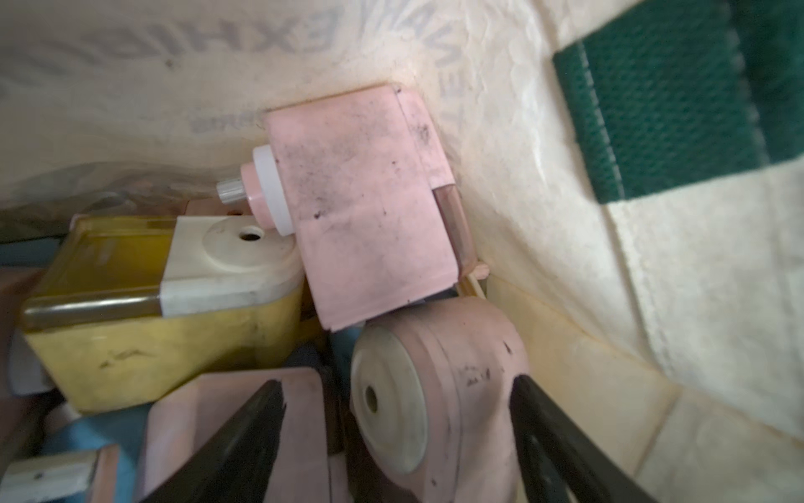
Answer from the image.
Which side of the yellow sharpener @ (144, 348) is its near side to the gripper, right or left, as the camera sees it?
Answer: right
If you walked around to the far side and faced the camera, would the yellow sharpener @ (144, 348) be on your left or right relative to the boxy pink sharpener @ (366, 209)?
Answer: right
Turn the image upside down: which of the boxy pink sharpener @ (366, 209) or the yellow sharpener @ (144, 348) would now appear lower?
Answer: the boxy pink sharpener
